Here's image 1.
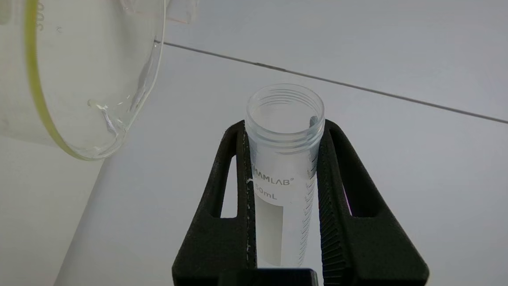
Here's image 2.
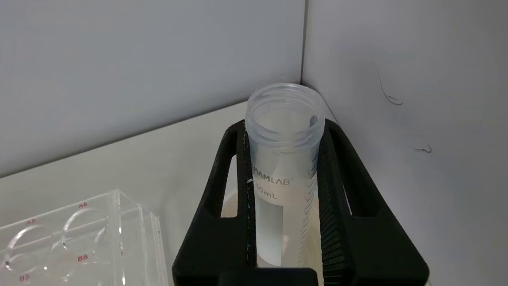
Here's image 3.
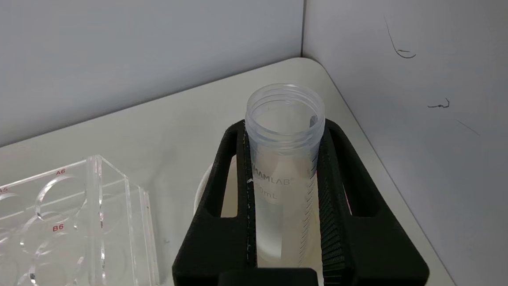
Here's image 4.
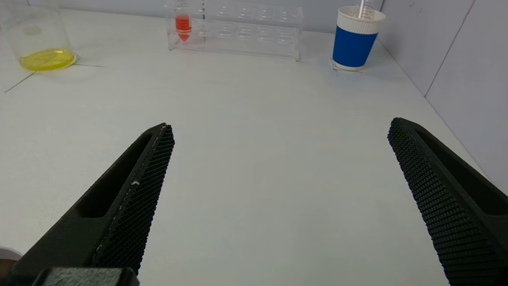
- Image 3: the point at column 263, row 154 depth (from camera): 14.7 centimeters
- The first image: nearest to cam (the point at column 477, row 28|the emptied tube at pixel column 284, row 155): the emptied tube at pixel column 284, row 155
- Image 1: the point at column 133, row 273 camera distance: 31.2 centimeters
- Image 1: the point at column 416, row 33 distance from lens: 46.6 centimeters
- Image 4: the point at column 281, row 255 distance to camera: 23.0 centimeters
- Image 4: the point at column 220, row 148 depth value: 32.4 centimeters
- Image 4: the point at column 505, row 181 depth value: 29.6 centimeters
